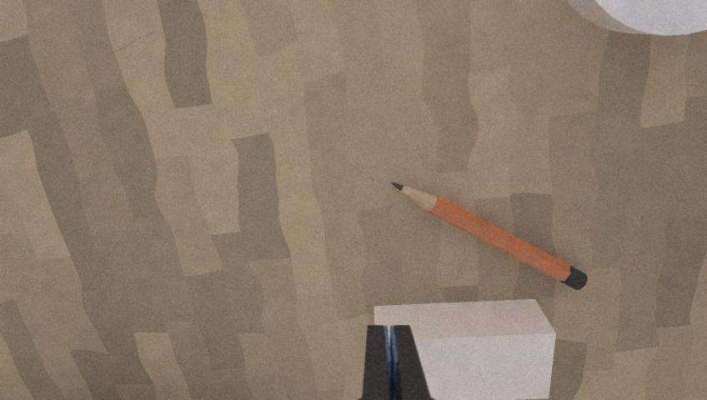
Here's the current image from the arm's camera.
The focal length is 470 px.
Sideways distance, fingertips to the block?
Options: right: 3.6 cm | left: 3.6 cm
right: 3.6 cm
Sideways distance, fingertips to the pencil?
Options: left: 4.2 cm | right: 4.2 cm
right: 4.2 cm
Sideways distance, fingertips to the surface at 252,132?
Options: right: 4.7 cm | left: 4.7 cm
left: 4.7 cm
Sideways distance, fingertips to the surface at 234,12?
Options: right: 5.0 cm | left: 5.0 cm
left: 5.0 cm
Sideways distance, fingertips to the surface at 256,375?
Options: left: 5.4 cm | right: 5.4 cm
left: 5.4 cm
